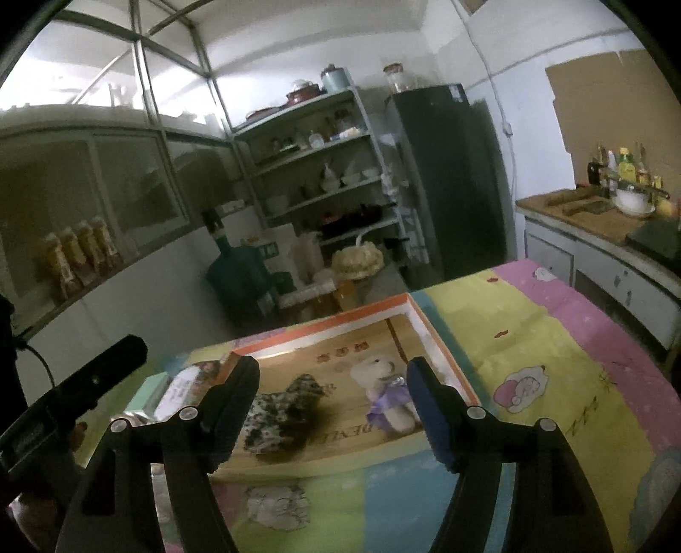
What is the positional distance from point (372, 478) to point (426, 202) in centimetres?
180.4

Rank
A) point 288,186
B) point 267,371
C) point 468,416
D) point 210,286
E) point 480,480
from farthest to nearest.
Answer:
point 288,186, point 210,286, point 267,371, point 468,416, point 480,480

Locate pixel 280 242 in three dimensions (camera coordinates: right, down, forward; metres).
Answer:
(-0.289, -0.254, 1.366)

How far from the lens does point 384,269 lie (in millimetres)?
1293

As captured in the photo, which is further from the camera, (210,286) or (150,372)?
(210,286)

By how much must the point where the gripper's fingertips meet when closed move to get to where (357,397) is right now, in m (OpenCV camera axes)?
(0.024, 0.082, 0.141)

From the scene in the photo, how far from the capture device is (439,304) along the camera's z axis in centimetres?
37.4

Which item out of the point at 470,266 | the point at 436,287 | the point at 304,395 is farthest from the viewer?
the point at 470,266

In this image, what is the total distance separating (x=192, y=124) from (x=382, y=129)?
1532 mm

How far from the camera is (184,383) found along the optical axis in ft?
0.994

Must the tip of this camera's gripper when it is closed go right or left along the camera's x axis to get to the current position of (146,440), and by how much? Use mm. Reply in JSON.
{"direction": "left", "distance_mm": 62}

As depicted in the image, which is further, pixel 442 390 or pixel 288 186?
pixel 288 186

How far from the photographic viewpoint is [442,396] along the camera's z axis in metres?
0.083

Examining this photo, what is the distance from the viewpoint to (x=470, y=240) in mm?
1783

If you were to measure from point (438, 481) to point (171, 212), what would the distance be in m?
1.348

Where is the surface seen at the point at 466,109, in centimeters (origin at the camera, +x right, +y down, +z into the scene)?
(90.3, -123.8, 130.7)

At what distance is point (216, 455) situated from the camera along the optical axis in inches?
2.47

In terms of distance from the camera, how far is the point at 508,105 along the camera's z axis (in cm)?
110.0

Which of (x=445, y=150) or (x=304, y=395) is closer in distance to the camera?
(x=304, y=395)

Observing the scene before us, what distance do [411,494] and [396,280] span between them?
40.69 inches

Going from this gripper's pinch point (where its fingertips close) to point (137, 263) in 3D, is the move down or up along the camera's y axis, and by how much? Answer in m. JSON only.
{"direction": "up", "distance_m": 0.124}

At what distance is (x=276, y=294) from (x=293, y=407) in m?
0.929

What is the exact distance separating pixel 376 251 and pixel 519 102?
4.514 ft

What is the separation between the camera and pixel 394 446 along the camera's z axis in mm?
176

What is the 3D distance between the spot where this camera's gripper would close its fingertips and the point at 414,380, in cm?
4.3

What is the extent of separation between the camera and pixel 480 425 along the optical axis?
66mm

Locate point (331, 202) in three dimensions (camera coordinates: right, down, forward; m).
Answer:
(-0.022, -0.729, 2.101)
